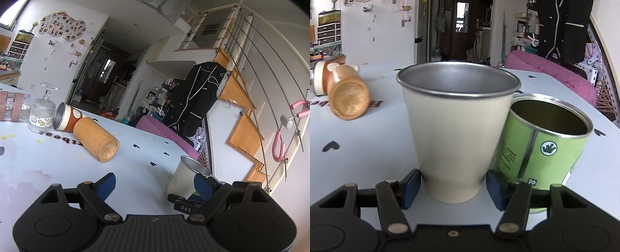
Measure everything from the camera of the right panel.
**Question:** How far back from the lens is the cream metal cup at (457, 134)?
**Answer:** 0.096 m.

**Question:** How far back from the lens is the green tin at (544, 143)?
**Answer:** 0.107 m.

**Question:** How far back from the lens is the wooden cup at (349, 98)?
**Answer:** 0.244 m.

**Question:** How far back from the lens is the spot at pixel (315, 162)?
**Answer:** 0.166 m.

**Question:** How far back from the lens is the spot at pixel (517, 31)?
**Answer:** 1.705 m.

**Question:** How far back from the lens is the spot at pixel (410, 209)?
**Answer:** 0.141 m.

